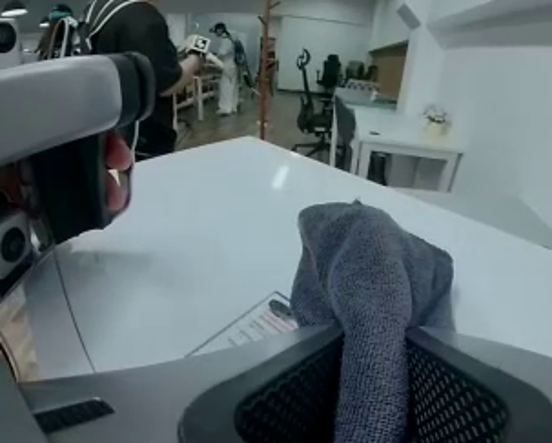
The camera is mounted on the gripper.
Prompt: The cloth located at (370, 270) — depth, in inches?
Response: 4.2 in from the camera.

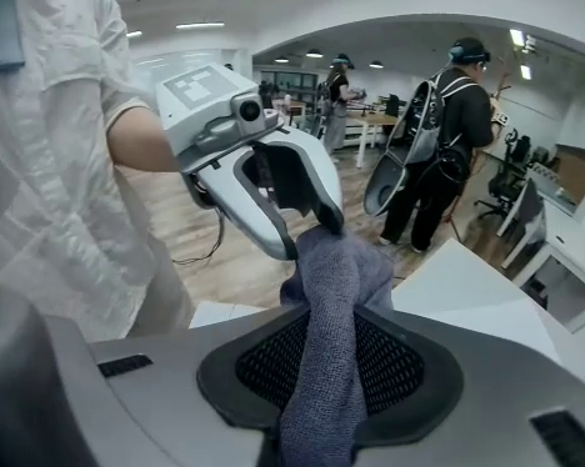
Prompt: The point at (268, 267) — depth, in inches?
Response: 57.8 in from the camera.

